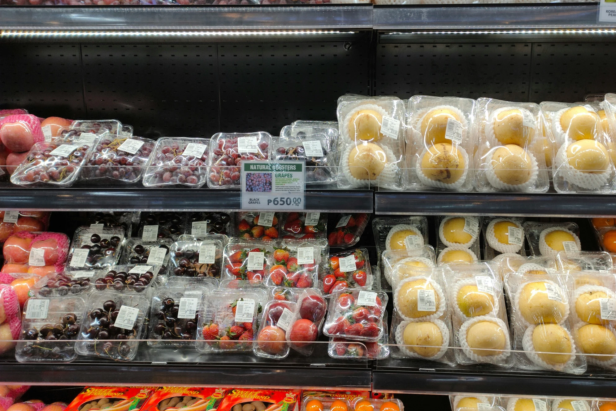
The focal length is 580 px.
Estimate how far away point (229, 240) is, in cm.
138.4
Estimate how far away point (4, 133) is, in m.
1.260
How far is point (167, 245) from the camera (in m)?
1.407
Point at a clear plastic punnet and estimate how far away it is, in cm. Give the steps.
Location: (542, 323)
Edges: (526, 274), (558, 371)
Size in the image = sqrt((558 - 526)**2 + (371 - 274)**2) = 102 px
Real size ~ 20.2 cm
Depth = focal length * real size / size in the image = 580 * 20.2 / 102 = 114.9 cm
